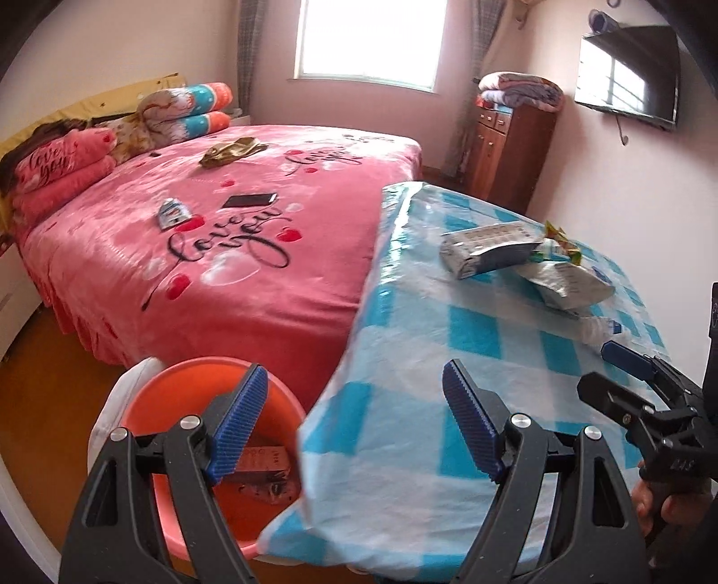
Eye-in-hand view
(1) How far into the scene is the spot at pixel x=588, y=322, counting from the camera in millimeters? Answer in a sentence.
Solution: As far as I can tell, the spot at pixel x=588, y=322 is 266 mm from the camera.
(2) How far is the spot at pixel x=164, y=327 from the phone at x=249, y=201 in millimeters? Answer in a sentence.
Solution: The actual distance between the spot at pixel x=164, y=327 and the phone at x=249, y=201 is close to 410 mm.
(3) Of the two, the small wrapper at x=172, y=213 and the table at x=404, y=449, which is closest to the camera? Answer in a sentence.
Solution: In this photo, of the small wrapper at x=172, y=213 and the table at x=404, y=449, the one closer to the camera is the table.
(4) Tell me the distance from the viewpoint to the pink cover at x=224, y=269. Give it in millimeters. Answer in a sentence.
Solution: The camera's distance to the pink cover at x=224, y=269 comes out to 420 mm.
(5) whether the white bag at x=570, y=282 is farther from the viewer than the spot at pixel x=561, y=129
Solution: No.
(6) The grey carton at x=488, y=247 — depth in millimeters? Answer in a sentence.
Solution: The range from the camera to the grey carton at x=488, y=247 is 286 mm.
